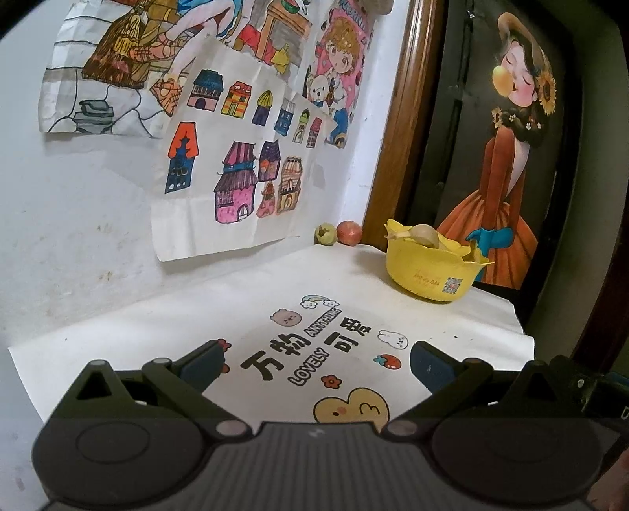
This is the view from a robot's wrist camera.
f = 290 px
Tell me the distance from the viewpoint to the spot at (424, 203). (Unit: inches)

36.6 in.

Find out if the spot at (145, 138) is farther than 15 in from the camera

No.

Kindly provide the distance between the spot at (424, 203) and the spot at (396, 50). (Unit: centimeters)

51.6 cm.

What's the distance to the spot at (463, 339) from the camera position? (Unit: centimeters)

38.2 cm.

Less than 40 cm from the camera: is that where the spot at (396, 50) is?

No.

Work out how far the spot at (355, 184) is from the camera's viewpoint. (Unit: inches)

30.1 in.

